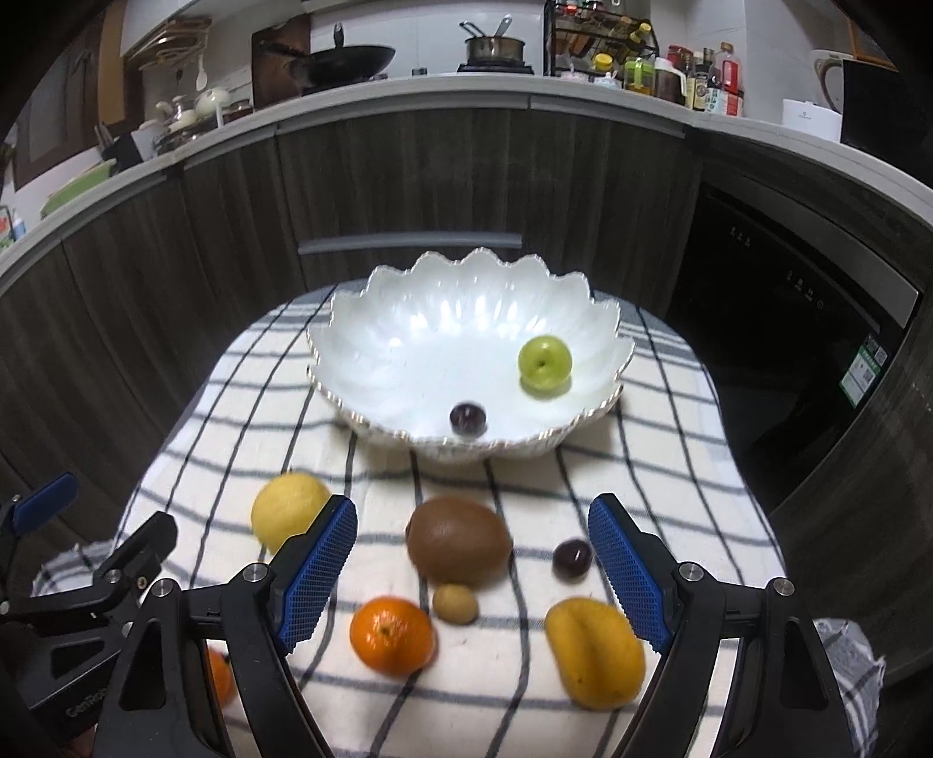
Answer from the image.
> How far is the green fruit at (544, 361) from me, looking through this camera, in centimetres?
29.9 centimetres or so.
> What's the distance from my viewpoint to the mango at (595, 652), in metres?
0.147 metres, roughly.
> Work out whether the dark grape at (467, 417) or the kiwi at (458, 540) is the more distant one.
I think the dark grape.
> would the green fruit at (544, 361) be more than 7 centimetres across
no
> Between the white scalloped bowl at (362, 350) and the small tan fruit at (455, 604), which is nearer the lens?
The small tan fruit, by the look of it.
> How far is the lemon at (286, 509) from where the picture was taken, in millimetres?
I'd estimate 192 millimetres.
